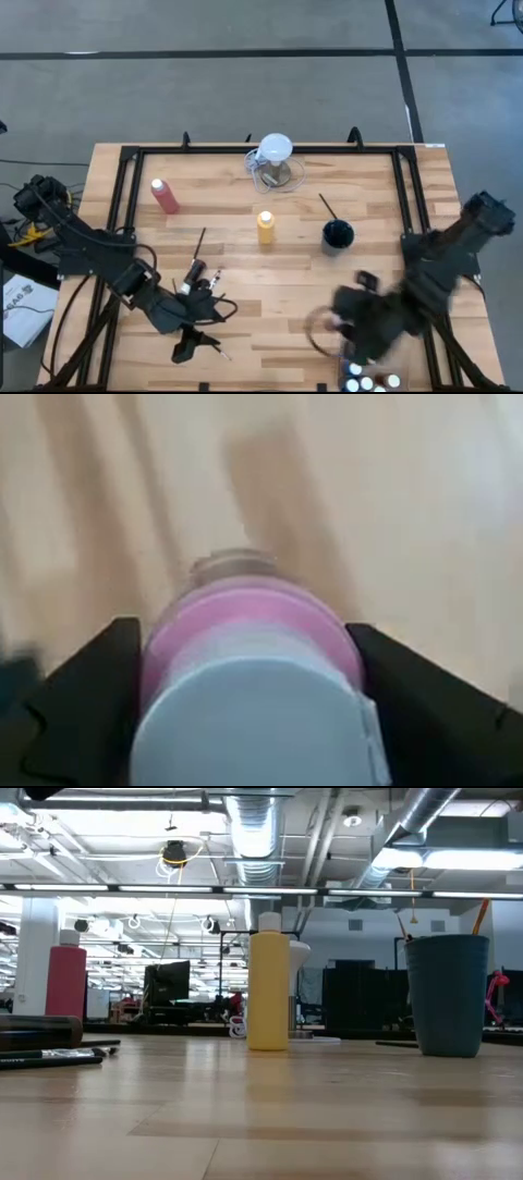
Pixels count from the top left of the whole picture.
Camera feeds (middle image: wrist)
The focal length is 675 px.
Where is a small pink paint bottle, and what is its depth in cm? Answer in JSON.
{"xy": [255, 716], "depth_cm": 7.6}
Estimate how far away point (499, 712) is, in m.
0.07
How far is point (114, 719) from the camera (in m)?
0.07
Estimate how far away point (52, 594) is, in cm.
35.3
